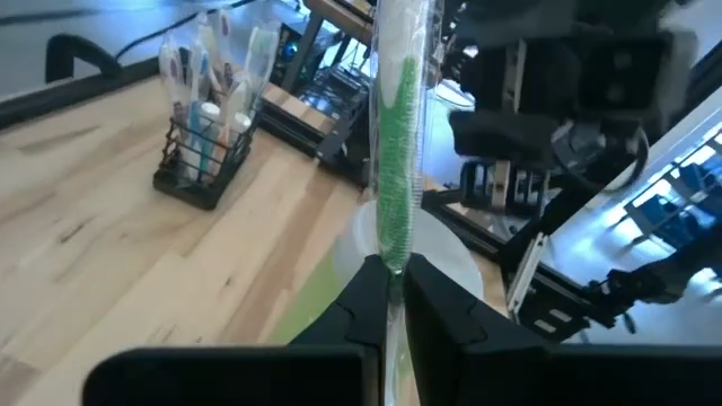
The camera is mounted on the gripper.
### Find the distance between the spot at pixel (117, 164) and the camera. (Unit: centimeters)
roughly 44.7cm

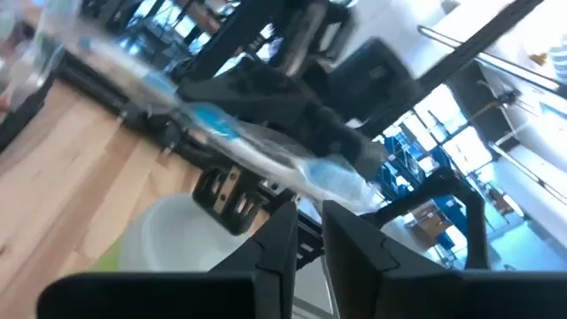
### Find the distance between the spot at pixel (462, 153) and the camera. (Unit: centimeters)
roughly 489.6cm

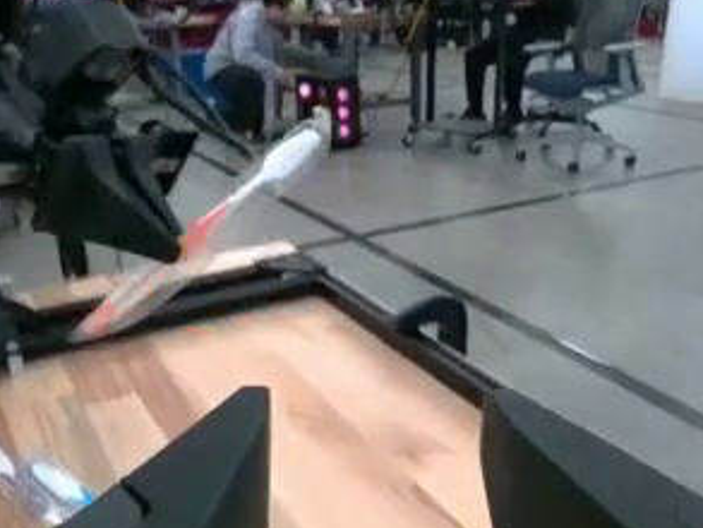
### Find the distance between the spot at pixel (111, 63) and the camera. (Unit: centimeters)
roughly 41.4cm

